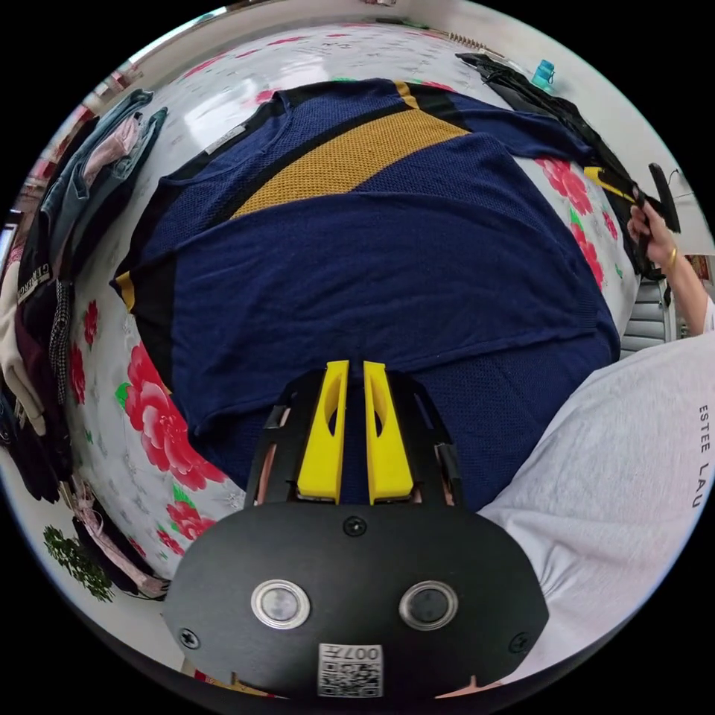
1. how far is point (x=399, y=292) from point (x=416, y=214) in real life
Report lengths in centimeters. Roughly is fine. Tell me briefly.
Roughly 7 cm.
2. Please estimate how far point (x=296, y=462) lies from point (x=486, y=485). Report lengths in centimeters. Roughly is fine. Answer in a sentence.
That's roughly 21 cm.
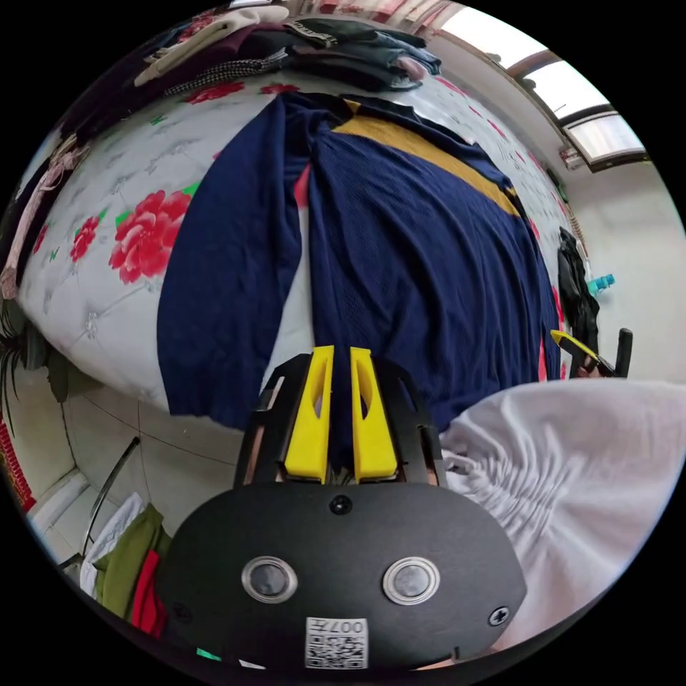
3. how far is point (x=461, y=299) from point (x=277, y=192) in real life
Report lengths in centimeters. Roughly is fine. Tell me briefly.
Roughly 24 cm.
4. Please estimate how far point (x=257, y=309) lies from point (x=246, y=223). Report lengths in centimeters. Roughly is fine. Answer in a sentence.
That's roughly 9 cm.
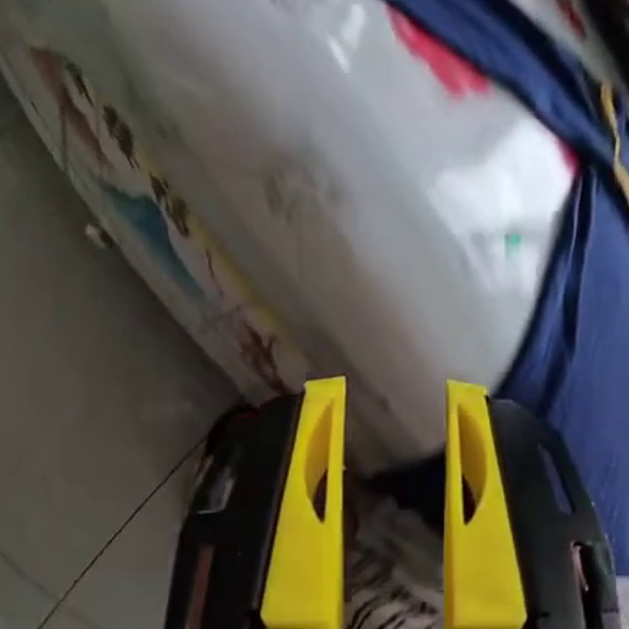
5. how far is point (x=447, y=239) from point (x=537, y=160) in real life
Report lengths in centimeters. Roughly is fine. Tell me briefly.
Roughly 14 cm.
6. Please estimate how far point (x=457, y=188) lies from point (x=445, y=207). Report lengths in centimeters. Roughly is fine. Answer in a sentence.
That's roughly 2 cm.
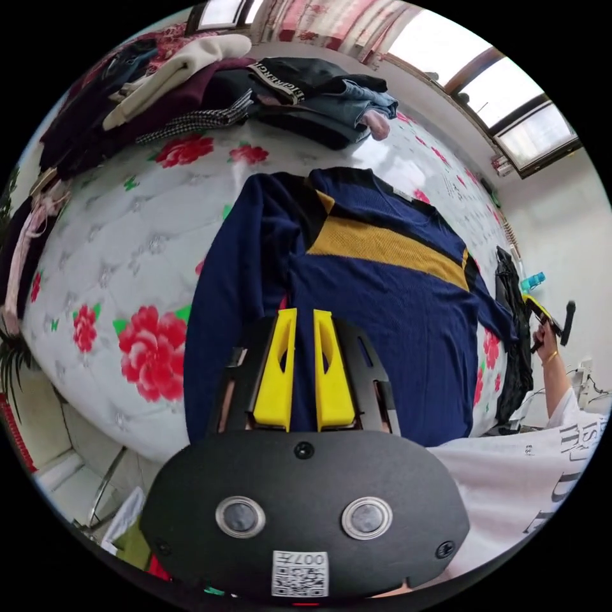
7. how far is point (x=347, y=264) from point (x=182, y=275) in real life
Report lengths in centimeters. Roughly is fine. Tell me briefly.
Roughly 22 cm.
8. Please estimate how far point (x=298, y=251) lies from point (x=391, y=302). Report lengths in centimeters. Roughly is fine. Answer in a sentence.
That's roughly 16 cm.
